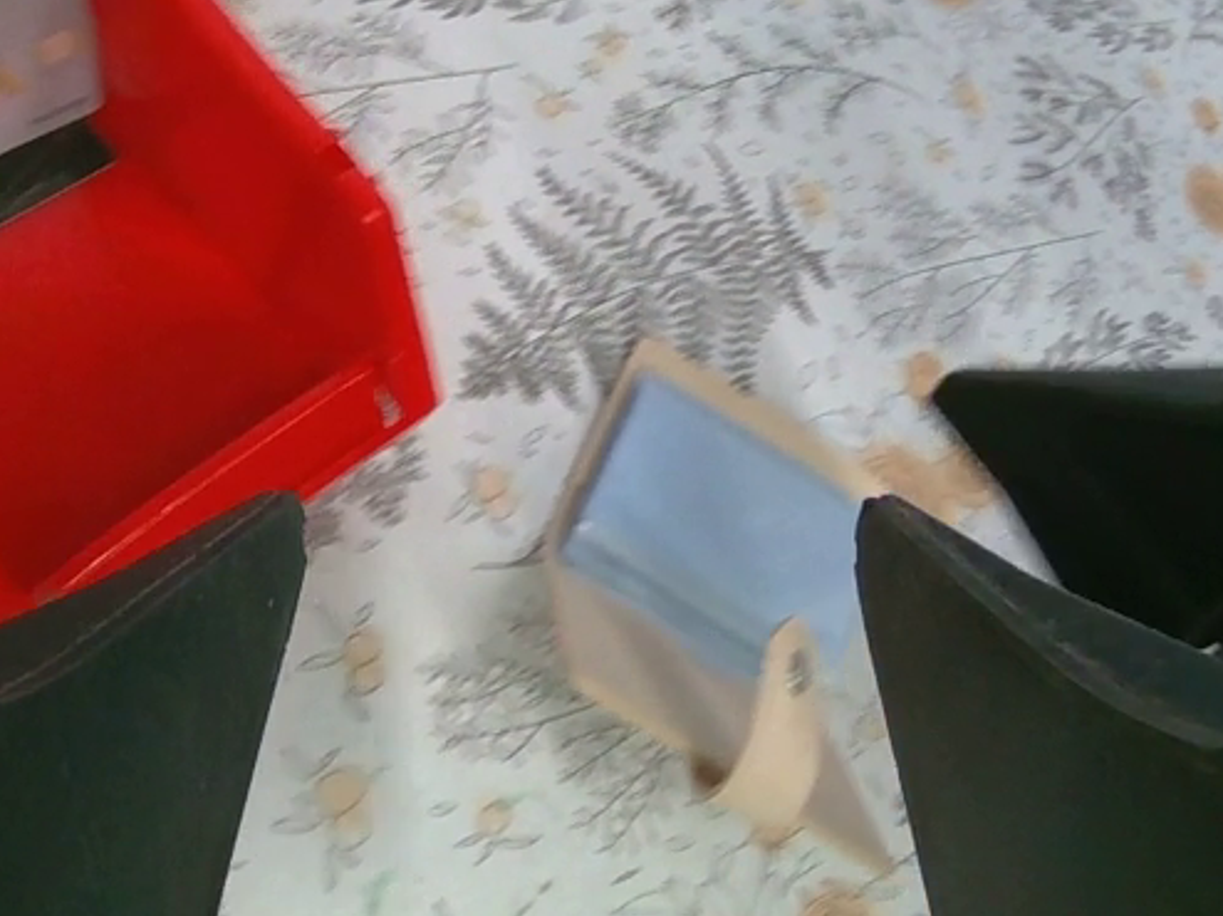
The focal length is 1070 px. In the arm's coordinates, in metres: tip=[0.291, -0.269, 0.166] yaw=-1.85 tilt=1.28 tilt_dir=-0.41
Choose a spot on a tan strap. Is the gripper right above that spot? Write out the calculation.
Tan strap: pixel (771, 781)
Going straight down, the gripper lands at: (339, 655)
Error right in the picture ≈ 0.085 m
Error up in the picture ≈ -0.032 m
Picture right, in the arm's axes = (cos(yaw), sin(yaw)) = (cos(-1.85), sin(-1.85)) = (-0.276, -0.961)
Picture up, in the arm's axes = (-sin(yaw), cos(yaw)) = (0.961, -0.276)
Move = error right * picture right + error up * picture up = 0.085 * (-0.276, -0.961) + (-0.032) * (0.961, -0.276) = (-0.054, -0.073) m
New position = tip + move = (0.291, -0.269) + (-0.054, -0.073) = (0.237, -0.342) m
Length of the move = sqrt((-0.054)^2 + (-0.073)^2) = 0.091 m
Lined up (within 0.02 m)? 0.091 >= 0.02, so no
